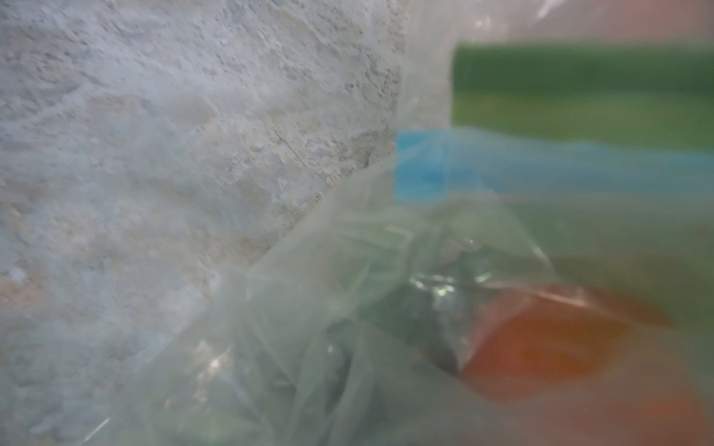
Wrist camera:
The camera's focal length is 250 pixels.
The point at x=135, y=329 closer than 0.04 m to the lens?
no
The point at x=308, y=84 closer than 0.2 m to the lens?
yes
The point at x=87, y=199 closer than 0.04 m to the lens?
no
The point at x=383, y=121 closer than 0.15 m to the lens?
yes
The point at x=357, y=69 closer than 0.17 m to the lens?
yes
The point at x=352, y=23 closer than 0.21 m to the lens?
yes
